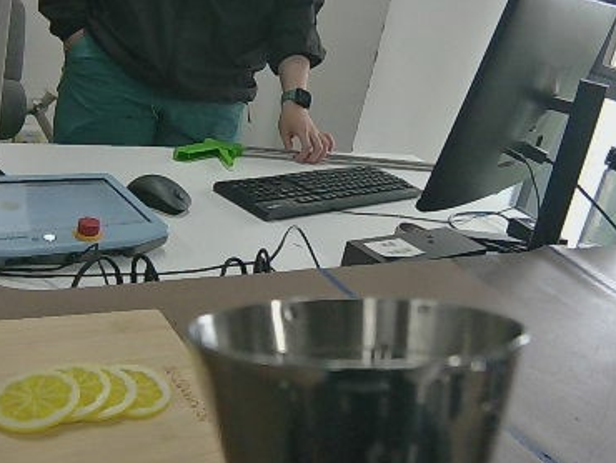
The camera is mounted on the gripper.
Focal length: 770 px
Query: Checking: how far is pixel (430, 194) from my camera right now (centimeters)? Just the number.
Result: 102.3
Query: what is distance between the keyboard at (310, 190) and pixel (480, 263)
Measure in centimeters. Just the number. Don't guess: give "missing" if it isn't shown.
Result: 45.8
